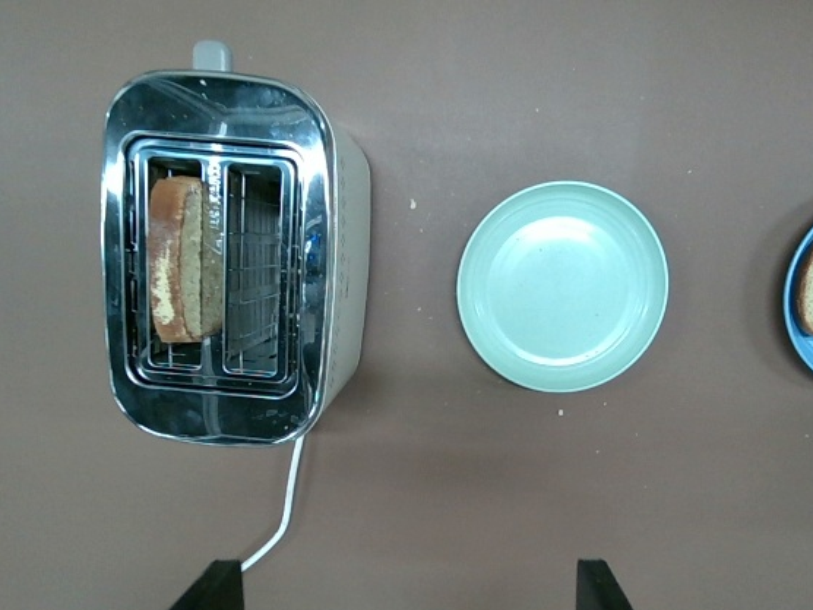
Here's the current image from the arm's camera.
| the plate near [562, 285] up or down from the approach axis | up |
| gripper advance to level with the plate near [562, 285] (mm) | 395 |
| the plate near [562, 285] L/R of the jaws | right |
